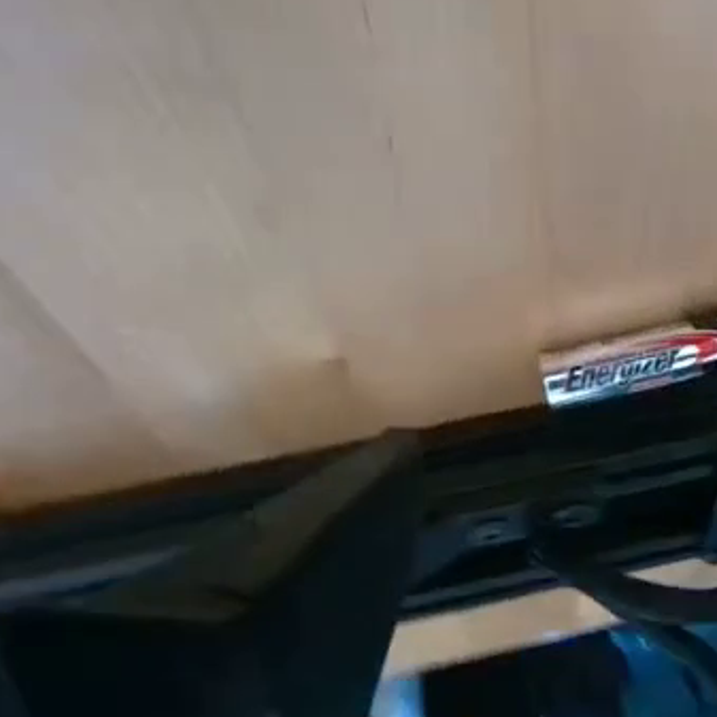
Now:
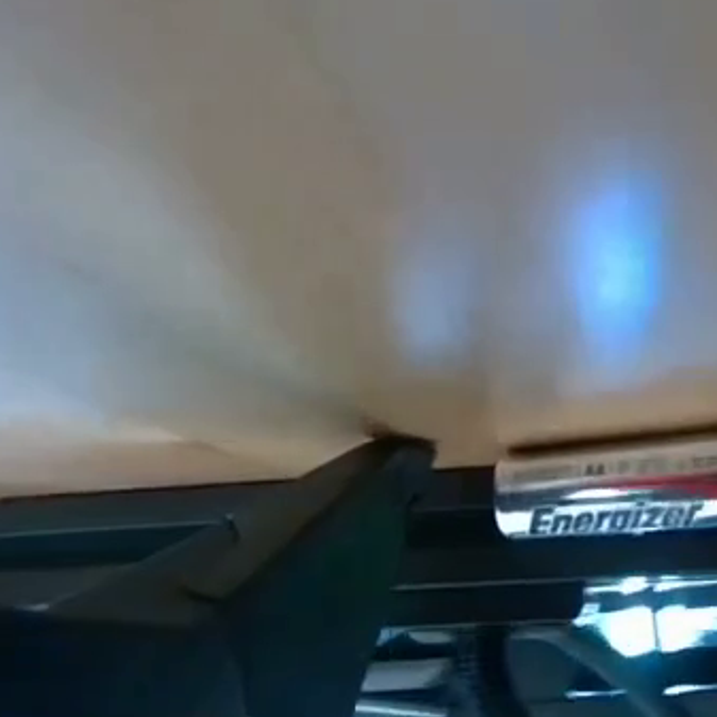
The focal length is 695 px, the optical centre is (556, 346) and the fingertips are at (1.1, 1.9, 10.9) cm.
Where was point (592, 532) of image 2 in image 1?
[609, 388]
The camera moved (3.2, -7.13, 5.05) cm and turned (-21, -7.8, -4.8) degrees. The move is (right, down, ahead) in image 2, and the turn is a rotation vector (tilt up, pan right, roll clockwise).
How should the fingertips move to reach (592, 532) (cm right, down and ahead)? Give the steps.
Same point in image 1: (609, 388)
Lens distortion: small
Without the rotation = (609, 388) rotated by (21, 7.8, 4.8) degrees = (719, 133)
Disparity in y = 133 - 532 = -399 px
Pixels from centre = 133 - 346 = -213 px
Depth = (focal length * move down - pixels from centre * move ahead) / disparity = (695 * (-7.13) - (-213) * 5.05) / (-399) = (-4955.35 - (-1075.65)) / (-399) = -3879.7 / (-399) = 9.7 cm
Right of the camera = (x - centre x) * depth / focal length = (592 - 556) * 9.7 / 695 = 0.5 cm
Down from the camera = (y - centre y) * depth / focal length = (532 - 346) * 9.7 / 695 = 2.6 cm
From the fingertips = (right, down, depth) - fingertips = (0.5, 2.6, 9.7) - (1.1, 1.9, 10.9) = (-0.6, 0.7, -1.2) cm
Between the fingers? yes
